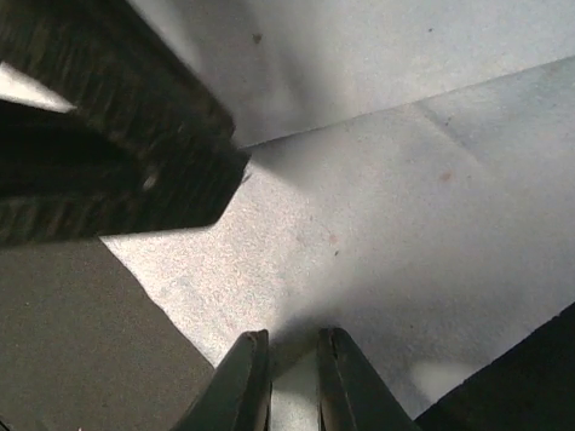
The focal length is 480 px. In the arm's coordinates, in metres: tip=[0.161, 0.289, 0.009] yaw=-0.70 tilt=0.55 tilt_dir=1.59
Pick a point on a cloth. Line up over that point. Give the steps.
Cloth: at (435, 86)
Where the gripper would land: (303, 346)
Gap right in the picture ≈ 0.026 m
Gap up in the picture ≈ 0.052 m
Picture right, in the arm's axes = (cos(yaw), sin(yaw)) = (cos(-0.70), sin(-0.70)) = (0.765, -0.644)
Picture up, in the arm's axes = (-sin(yaw), cos(yaw)) = (0.644, 0.765)
Move = gap right × picture right + gap up × picture up = 0.026 × (0.765, -0.644) + 0.052 × (0.644, 0.765) = (0.053, 0.023) m
Target = tip + move = (0.161, 0.289) + (0.053, 0.023) = (0.214, 0.312) m
Distance to move = √(0.053² + 0.023²) = 0.058 m
Already lined up (within 0.02 m)? 0.058 ≥ 0.02, so no
